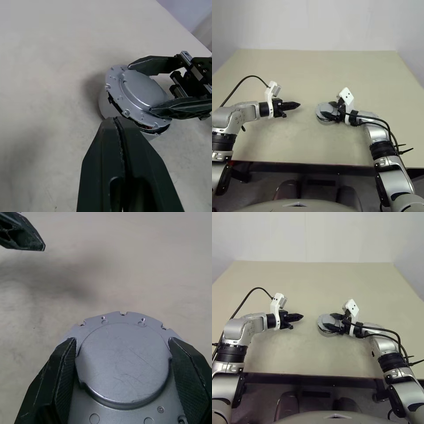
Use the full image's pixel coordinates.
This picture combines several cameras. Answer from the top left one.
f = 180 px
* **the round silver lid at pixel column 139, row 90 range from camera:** 7.6in
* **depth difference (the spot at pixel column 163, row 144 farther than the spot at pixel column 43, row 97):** 1.6in
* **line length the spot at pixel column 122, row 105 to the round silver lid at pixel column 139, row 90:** 1.2in
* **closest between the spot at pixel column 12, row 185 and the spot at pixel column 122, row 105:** the spot at pixel column 12, row 185
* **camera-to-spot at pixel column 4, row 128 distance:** 6.1in
